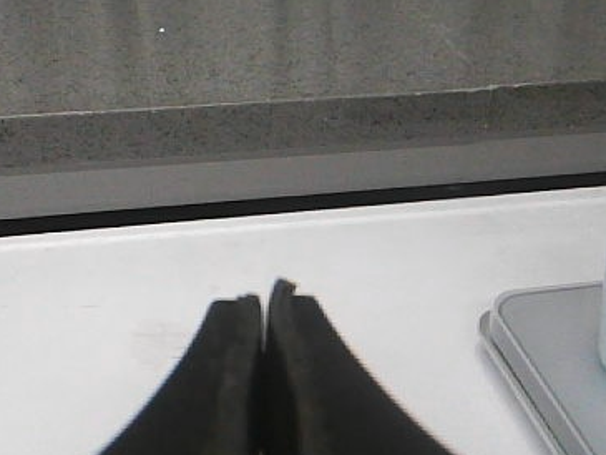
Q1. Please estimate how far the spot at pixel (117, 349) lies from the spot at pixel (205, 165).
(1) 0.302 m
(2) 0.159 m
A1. 2

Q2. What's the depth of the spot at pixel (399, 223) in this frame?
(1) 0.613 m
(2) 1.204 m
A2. 1

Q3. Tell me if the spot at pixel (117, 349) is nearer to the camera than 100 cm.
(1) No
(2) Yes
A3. 2

